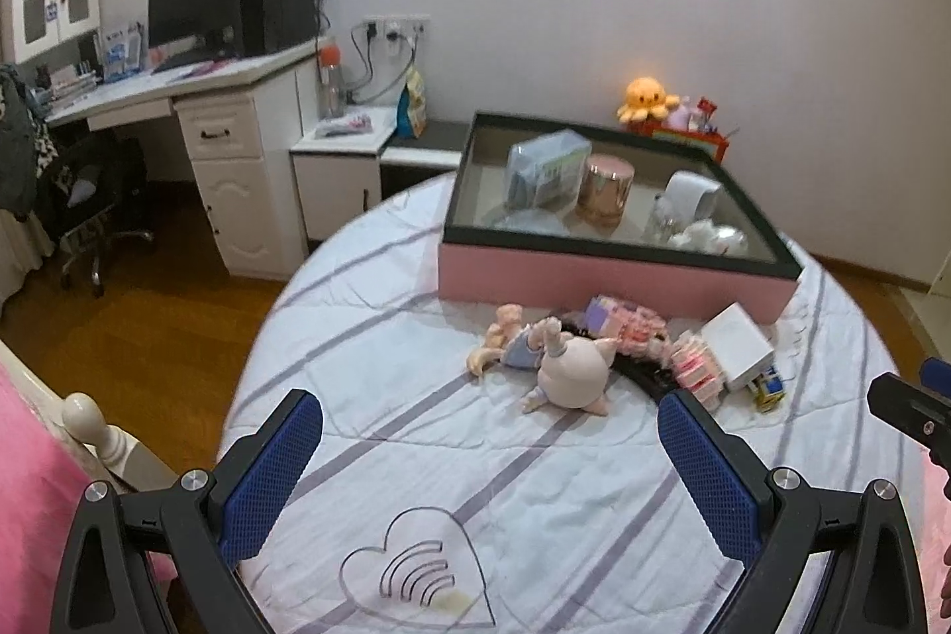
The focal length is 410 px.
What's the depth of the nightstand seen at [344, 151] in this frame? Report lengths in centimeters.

112 cm, roughly.

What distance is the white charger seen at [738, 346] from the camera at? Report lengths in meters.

Approximately 0.23 m.

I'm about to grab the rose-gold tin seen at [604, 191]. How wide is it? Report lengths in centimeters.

About 4 cm, judging by the image.

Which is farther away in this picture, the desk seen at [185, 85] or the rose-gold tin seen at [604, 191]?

The desk is the more distant one.

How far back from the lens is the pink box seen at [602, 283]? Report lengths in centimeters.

I'd say 27 cm.

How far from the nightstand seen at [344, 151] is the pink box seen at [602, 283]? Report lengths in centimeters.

Straight line: 105 cm.

